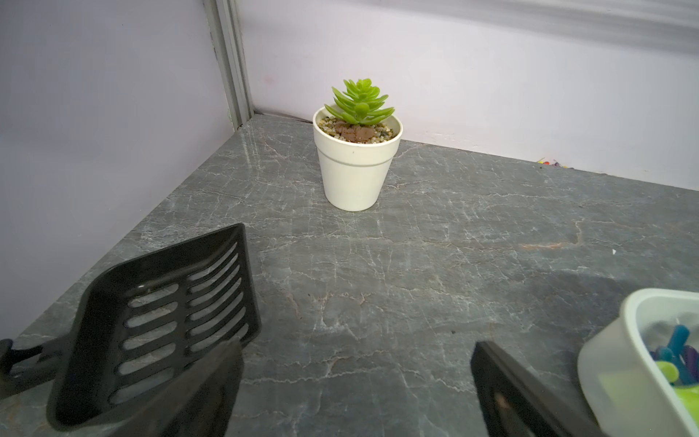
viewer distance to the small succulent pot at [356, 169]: 9.6 inches.
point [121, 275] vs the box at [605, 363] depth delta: 1.2 inches.
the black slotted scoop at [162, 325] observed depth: 7.1 inches.
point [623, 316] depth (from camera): 5.9 inches.
